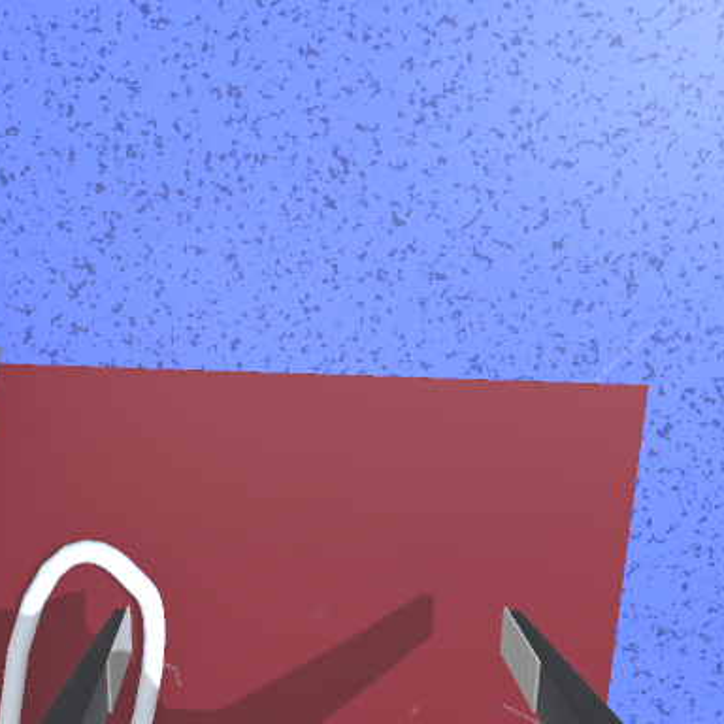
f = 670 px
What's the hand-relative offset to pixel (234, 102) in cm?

left: 1.8, up: 11.5 and forward: 2.4

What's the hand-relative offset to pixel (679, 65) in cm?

right: 7.8, up: 12.2 and forward: 1.8

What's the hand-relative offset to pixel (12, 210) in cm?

left: 7.1, up: 9.2 and forward: 2.8

